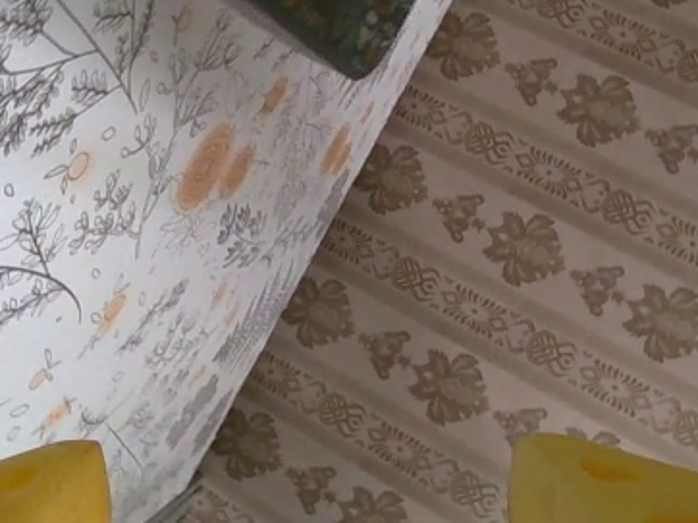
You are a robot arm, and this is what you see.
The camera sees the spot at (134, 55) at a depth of 20 cm.
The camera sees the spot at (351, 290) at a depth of 70 cm.
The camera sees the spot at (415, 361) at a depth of 70 cm.
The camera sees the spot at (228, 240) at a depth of 39 cm.
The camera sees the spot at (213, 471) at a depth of 71 cm.
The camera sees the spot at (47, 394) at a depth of 27 cm.
